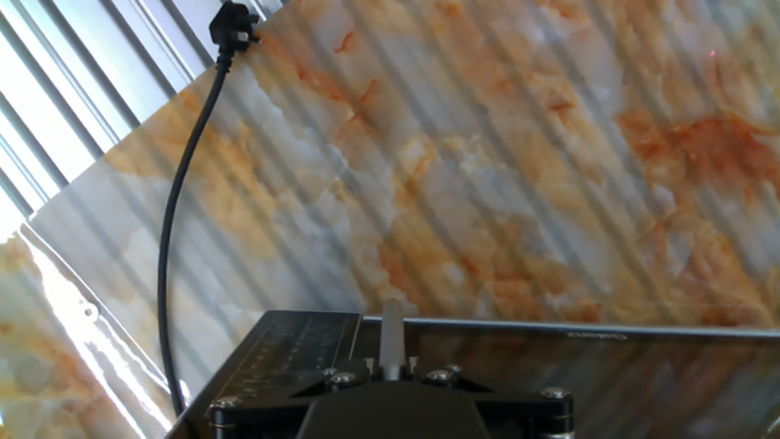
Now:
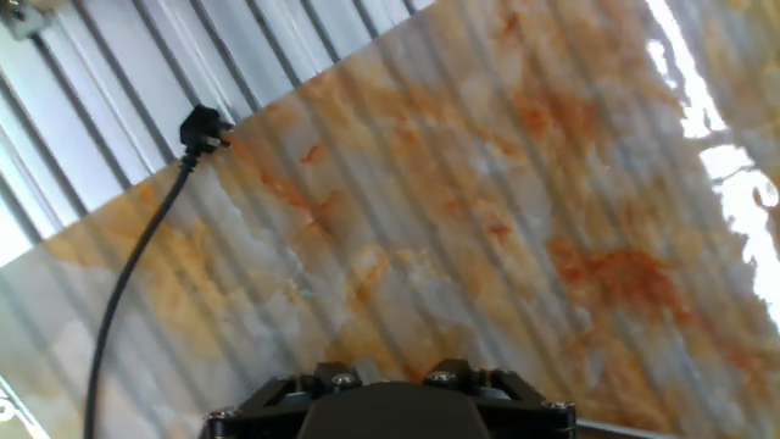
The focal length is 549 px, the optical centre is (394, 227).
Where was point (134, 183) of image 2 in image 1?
[178, 91]
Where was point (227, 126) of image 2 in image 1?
[255, 19]
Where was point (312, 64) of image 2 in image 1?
out of view
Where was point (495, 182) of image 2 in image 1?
[553, 51]
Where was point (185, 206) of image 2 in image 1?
[228, 110]
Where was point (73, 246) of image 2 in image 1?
[130, 158]
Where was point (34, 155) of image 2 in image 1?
[83, 71]
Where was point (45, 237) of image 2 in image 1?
[105, 150]
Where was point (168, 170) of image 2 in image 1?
[207, 73]
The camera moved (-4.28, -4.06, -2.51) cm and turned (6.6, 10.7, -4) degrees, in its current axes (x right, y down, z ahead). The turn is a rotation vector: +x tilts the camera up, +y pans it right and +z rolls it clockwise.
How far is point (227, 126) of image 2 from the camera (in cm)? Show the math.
In image 1: (255, 19)
Lens distortion: small
Corrected for the turn = (255, 19) rotated by (-6.6, -10.7, 4) degrees = (160, 65)
Disparity in x = 160 - 227 = -67 px
Pixels from centre = 160 - 394 = -234 px
Depth = (focal length × move right - pixels from centre × move ahead) / disparity = (549 × (-4.28) - (-234) × (-2.51)) / (-67) = (-2349.72 - 587.34) / (-67) = -2937.06 / (-67) = 43.8 cm
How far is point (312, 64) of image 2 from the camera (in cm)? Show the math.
In image 1: out of view, so can't triangulate
Estimated depth ≈ 46.8 cm
